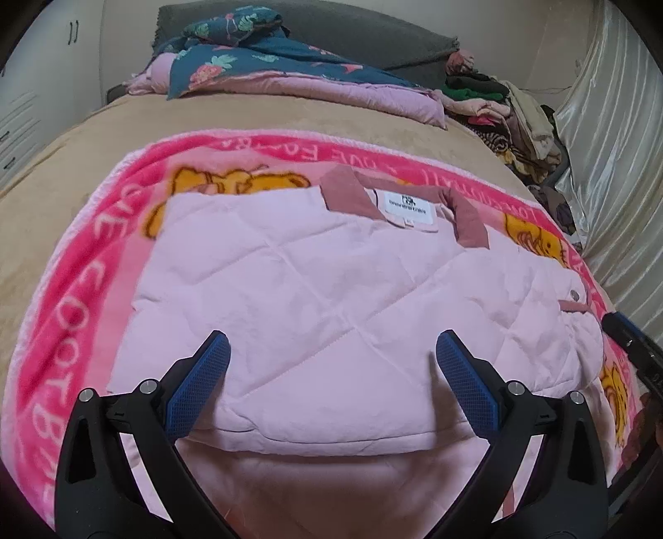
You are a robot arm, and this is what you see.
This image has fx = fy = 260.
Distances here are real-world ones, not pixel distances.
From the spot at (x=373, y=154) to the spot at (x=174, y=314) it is 0.468 meters.
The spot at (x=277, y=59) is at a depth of 0.769 meters.
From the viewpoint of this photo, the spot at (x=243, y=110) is 0.620 meters away.
